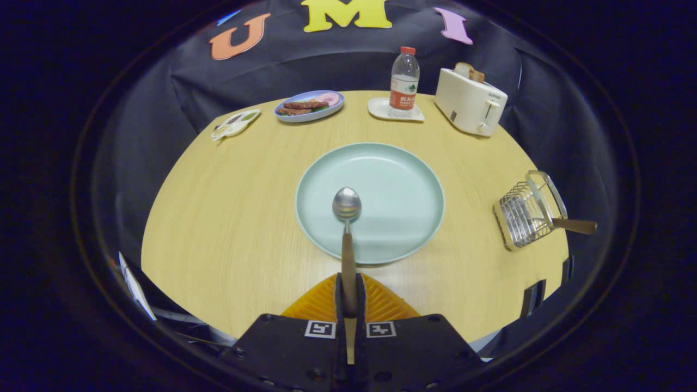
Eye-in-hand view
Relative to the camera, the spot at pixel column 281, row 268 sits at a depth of 20.1 cm.
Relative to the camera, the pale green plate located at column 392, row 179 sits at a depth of 27.3 cm.
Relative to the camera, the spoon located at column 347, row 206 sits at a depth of 22.6 cm.
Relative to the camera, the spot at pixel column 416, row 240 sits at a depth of 21.1 cm.
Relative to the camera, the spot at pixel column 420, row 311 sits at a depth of 15.9 cm.
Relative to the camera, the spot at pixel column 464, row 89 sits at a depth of 25.2 cm.
